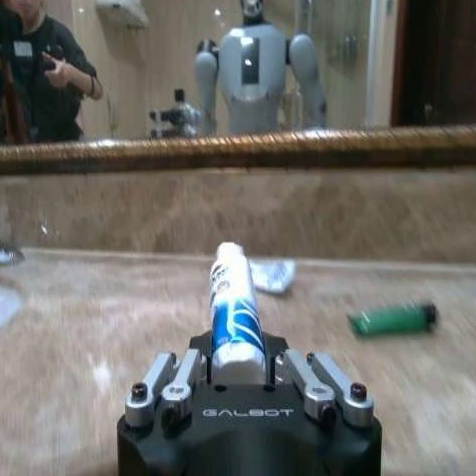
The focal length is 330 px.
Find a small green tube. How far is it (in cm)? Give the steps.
Position in the image: (405, 318)
Opposite edges: (350, 324), (437, 314)
Apparent size = sqrt((437 - 350)^2 + (324 - 314)^2) = 88 px
Physical size ≈ 10.6 cm
Distance from the camera = focal length * physical size / apparent size = 330 * 10.6 / 88 = 39.8 cm
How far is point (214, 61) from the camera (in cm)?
138.3
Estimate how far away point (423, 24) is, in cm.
134.5
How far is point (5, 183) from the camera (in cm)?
73.5
